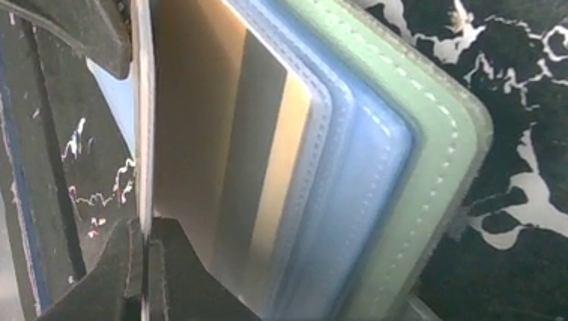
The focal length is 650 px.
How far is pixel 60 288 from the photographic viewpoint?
33.6 cm

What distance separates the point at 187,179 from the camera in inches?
6.04

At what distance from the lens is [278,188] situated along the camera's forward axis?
4.74 inches

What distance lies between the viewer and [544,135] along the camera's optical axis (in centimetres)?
9.9

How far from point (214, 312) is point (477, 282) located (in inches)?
1.80

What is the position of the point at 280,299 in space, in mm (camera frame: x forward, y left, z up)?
(127, 1, -26)

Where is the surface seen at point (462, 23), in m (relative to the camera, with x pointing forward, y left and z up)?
(0.108, -0.027, 0.021)

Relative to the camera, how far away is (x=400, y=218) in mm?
99

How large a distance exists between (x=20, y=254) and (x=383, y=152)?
0.36m

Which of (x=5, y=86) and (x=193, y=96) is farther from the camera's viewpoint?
(x=5, y=86)

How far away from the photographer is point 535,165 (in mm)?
101

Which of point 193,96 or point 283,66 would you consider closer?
point 283,66

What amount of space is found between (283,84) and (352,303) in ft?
0.12

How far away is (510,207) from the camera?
10.5 centimetres

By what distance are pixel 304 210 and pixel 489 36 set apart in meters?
0.04

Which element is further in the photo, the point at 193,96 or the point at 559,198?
the point at 193,96

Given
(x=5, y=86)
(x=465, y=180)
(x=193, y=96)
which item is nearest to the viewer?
(x=465, y=180)

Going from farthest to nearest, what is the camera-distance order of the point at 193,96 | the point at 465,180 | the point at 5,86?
the point at 5,86 → the point at 193,96 → the point at 465,180

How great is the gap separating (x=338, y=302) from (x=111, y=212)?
15.7cm

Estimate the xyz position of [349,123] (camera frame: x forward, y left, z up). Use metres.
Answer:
(0.101, -0.009, 0.006)

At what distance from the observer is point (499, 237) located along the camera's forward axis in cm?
10.7

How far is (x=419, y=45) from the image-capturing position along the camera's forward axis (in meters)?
0.12

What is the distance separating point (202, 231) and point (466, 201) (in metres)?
0.06
